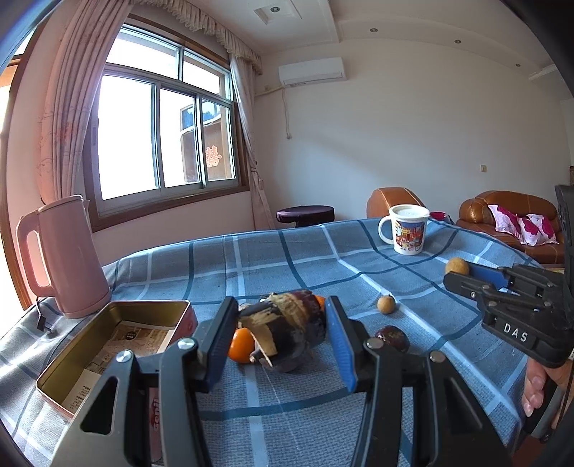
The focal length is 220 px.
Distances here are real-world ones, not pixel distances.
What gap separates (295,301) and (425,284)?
30.7 cm

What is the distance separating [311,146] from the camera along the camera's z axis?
94.57 inches

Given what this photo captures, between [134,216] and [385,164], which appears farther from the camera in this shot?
[385,164]

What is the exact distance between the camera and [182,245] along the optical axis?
47.4 cm

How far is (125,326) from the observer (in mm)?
259

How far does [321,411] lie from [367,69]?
2991 mm

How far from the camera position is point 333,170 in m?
2.42

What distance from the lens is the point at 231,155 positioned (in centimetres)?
224.4

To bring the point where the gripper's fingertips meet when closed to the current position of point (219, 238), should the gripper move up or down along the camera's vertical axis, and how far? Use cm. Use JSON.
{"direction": "up", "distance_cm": 5.2}

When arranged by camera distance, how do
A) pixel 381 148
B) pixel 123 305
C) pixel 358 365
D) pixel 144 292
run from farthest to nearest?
pixel 381 148, pixel 144 292, pixel 123 305, pixel 358 365

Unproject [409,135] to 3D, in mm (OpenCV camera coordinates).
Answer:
(1492, -1275, 1976)

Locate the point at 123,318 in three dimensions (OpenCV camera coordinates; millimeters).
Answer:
(-245, 114, 265)

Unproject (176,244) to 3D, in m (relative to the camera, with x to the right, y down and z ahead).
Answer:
(-0.249, -0.003, 0.483)

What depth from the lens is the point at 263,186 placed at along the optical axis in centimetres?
268.2

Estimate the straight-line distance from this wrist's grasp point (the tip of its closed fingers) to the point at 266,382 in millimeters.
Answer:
110

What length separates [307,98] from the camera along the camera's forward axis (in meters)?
2.21

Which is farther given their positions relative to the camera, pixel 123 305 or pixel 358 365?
pixel 123 305

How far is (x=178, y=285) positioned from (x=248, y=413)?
323 mm

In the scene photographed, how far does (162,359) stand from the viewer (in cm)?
6.5

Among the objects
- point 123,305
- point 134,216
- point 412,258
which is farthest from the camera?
point 134,216

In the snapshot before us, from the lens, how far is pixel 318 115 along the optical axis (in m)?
2.25

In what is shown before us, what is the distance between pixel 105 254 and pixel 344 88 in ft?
9.14

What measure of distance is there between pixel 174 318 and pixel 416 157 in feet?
8.90

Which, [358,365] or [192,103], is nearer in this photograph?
[358,365]

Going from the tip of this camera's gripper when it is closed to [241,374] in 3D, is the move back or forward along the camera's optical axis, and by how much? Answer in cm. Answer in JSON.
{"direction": "forward", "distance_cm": 6.2}

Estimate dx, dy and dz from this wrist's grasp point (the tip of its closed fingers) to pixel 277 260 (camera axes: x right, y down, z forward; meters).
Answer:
(-0.007, -0.004, 0.329)

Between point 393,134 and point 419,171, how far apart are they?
51.3cm
